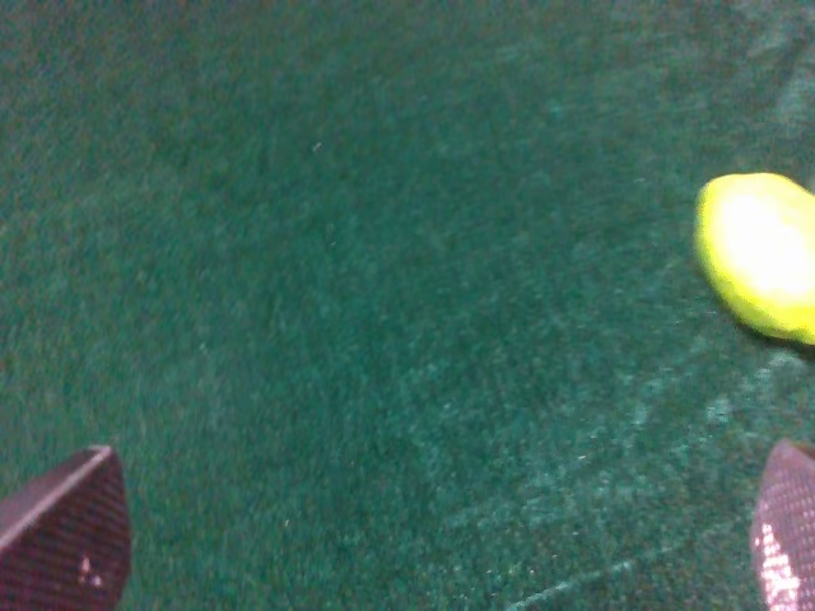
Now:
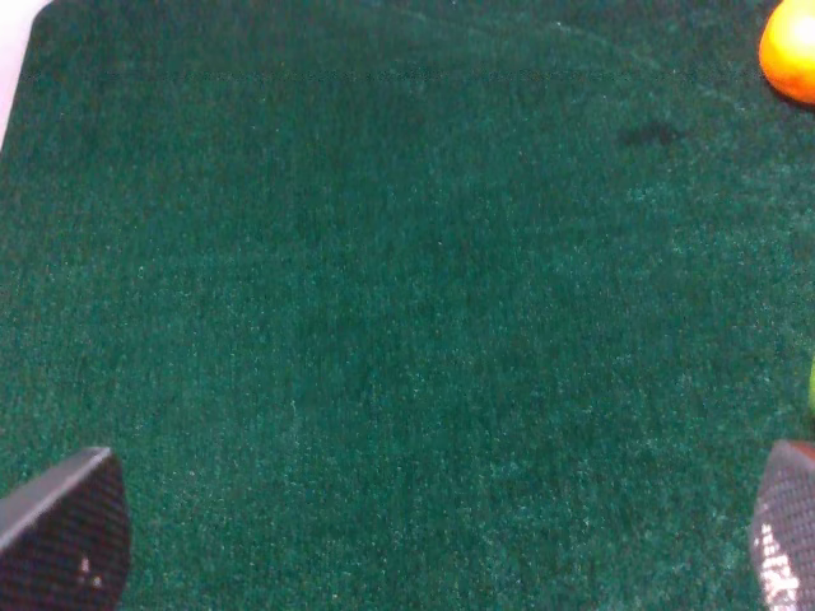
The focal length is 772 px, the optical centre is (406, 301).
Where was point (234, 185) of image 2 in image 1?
[78, 112]
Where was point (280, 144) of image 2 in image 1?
[117, 53]
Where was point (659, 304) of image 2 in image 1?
[545, 173]
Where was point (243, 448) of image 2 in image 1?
[163, 402]
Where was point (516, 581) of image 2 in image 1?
[449, 472]
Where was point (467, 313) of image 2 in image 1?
[360, 218]
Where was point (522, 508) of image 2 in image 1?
[444, 404]
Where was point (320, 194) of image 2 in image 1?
[176, 107]
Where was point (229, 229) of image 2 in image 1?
[86, 167]
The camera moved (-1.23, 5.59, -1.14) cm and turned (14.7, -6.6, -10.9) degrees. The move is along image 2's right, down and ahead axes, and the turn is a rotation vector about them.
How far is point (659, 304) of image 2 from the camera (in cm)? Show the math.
Same point in image 1: (545, 173)
Lens distortion: small
With the camera's turn undone = (545, 173) rotated by (-14.7, 6.6, 10.9) degrees = (642, 409)
Parallax in y = 409 - 304 = 105 px
Pixels from centre = 409 - 301 = 108 px
Depth = (focal length * move down - pixels from centre * move ahead) / parallax = (772 * 5.59 - 108 * (-1.14)) / 105 = (4315.48 - (-123.12)) / 105 = 4438.6 / 105 = 42.3 cm
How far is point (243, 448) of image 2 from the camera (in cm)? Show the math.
Same point in image 1: (163, 402)
Lens distortion: small
With the camera's turn undone = (163, 402) rotated by (-14.7, 6.6, 10.9) degrees = (212, 565)
Parallax in y = 565 - 448 = 117 px
Pixels from centre = 565 - 301 = 264 px
Depth = (focal length * move down - pixels from centre * move ahead) / parallax = (772 * 5.59 - 264 * (-1.14)) / 117 = (4315.48 - (-300.96)) / 117 = 4616.44 / 117 = 39.5 cm
